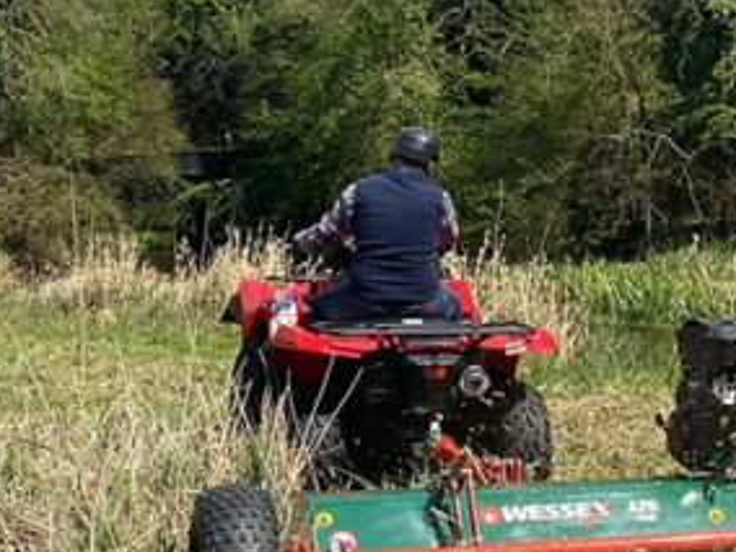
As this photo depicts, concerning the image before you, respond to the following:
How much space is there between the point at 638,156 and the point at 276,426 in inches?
614

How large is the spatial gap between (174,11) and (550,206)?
1123cm

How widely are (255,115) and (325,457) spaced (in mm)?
20659

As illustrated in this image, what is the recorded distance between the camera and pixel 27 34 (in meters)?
22.6

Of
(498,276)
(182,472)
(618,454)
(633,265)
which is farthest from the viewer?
(633,265)

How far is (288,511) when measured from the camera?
3888 mm

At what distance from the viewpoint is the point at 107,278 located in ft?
45.1

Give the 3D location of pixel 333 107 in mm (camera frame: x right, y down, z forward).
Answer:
(-503, -2469, 22419)

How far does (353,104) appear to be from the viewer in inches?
856

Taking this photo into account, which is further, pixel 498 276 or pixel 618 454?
pixel 498 276

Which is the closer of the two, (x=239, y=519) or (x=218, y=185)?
(x=239, y=519)

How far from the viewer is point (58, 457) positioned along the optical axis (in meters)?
4.15

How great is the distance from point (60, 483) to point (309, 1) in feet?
76.3

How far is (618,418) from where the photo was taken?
6.75 meters

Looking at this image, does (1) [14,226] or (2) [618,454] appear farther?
(1) [14,226]

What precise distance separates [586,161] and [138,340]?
1087 cm

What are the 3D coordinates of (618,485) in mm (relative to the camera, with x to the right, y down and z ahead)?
(651, 547, 3894)

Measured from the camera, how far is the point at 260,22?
2763cm

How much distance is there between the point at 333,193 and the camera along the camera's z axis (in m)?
22.6

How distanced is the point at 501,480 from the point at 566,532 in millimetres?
634

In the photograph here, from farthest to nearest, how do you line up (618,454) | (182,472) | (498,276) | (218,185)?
(218,185), (498,276), (618,454), (182,472)

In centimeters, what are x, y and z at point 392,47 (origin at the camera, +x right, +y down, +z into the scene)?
(36, -322, 2152)

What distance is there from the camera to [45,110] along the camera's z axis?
22.8 metres
